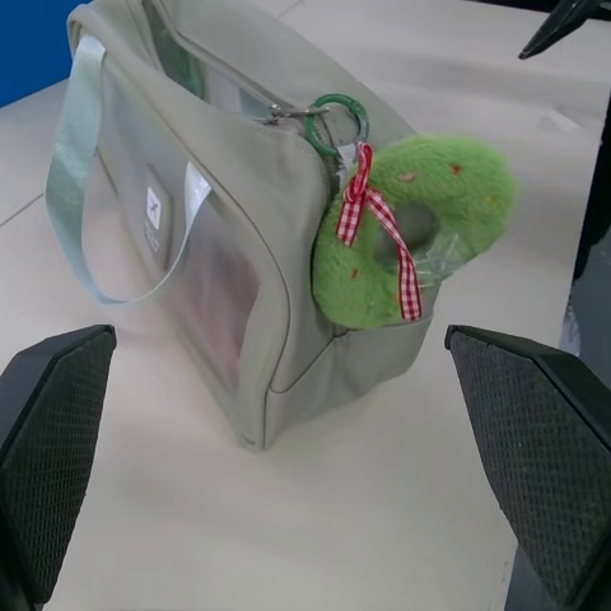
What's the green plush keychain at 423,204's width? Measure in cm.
4.9 cm
